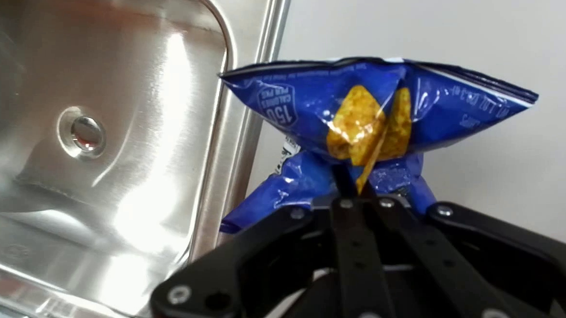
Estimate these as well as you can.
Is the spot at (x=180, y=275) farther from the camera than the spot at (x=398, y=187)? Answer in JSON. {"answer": false}
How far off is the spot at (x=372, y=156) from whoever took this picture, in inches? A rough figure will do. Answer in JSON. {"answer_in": 5}
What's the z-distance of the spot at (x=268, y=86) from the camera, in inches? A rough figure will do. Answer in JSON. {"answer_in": 6}
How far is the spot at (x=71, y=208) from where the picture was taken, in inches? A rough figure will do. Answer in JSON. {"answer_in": 17}
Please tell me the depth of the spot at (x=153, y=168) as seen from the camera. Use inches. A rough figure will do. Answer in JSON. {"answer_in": 16}
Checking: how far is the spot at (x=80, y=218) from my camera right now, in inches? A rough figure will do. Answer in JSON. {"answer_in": 17}
